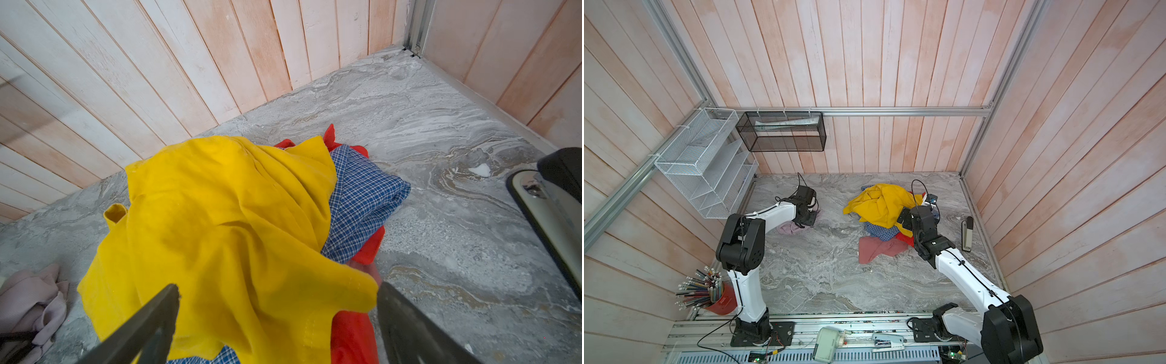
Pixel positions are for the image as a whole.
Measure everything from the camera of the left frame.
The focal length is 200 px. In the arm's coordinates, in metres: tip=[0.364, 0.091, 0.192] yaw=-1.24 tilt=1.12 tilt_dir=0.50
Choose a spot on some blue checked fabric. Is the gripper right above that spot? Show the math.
Blue checked fabric: at (362, 195)
Where the gripper would land: (304, 308)
Offset right in the picture ≈ 0.063 m
Offset up in the picture ≈ 0.101 m
Picture right, in the arm's axes = (cos(yaw), sin(yaw)) = (cos(-1.24), sin(-1.24)) = (0.325, -0.946)
Picture up, in the arm's axes = (-sin(yaw), cos(yaw)) = (0.946, 0.325)
Move = offset right × picture right + offset up × picture up = 0.063 × (0.325, -0.946) + 0.101 × (0.946, 0.325) = (0.116, -0.027) m
New position = tip + move = (0.364, 0.091) + (0.116, -0.027) = (0.480, 0.064) m
Distance to move = √(0.116² + (-0.027)²) = 0.119 m
Lined up (within 0.02 m)? 0.119 ≥ 0.02, so no
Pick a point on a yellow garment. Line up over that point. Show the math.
Yellow garment: at (220, 220)
Where the gripper would land: (304, 308)
Offset right in the picture ≈ -0.057 m
Offset up in the picture ≈ 0.058 m
Picture right, in the arm's axes = (cos(yaw), sin(yaw)) = (cos(-1.24), sin(-1.24)) = (0.325, -0.946)
Picture up, in the arm's axes = (-sin(yaw), cos(yaw)) = (0.946, 0.325)
Move = offset right × picture right + offset up × picture up = -0.057 × (0.325, -0.946) + 0.058 × (0.946, 0.325) = (0.036, 0.073) m
New position = tip + move = (0.364, 0.091) + (0.036, 0.073) = (0.400, 0.164) m
Distance to move = √(0.036² + 0.073²) = 0.081 m
Lined up to begin with (within 0.02 m)? 0.081 ≥ 0.02, so no
